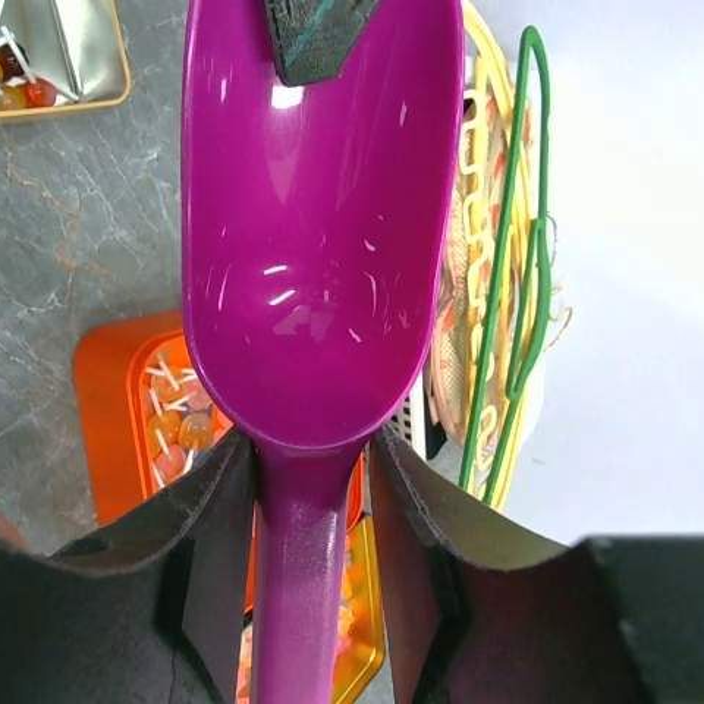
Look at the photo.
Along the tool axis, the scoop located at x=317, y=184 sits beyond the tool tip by 35 millimeters.
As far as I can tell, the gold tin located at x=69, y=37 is 283 millimeters from the camera.
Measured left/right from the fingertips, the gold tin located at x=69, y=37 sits 122 millimeters left.
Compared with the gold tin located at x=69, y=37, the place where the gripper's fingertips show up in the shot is lower.
